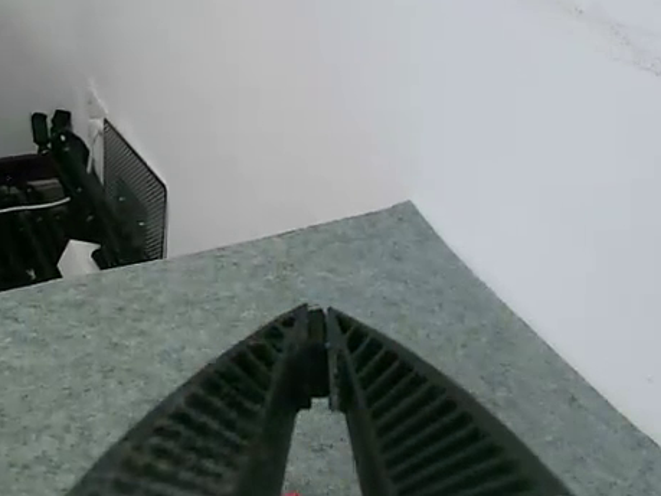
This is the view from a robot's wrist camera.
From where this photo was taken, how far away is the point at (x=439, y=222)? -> 51.8 centimetres
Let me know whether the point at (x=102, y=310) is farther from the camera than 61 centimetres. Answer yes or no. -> no
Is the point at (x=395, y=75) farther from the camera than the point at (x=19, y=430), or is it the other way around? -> the point at (x=395, y=75)
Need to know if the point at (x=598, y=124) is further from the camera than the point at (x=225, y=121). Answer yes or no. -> no
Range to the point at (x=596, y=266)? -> 40.0 centimetres
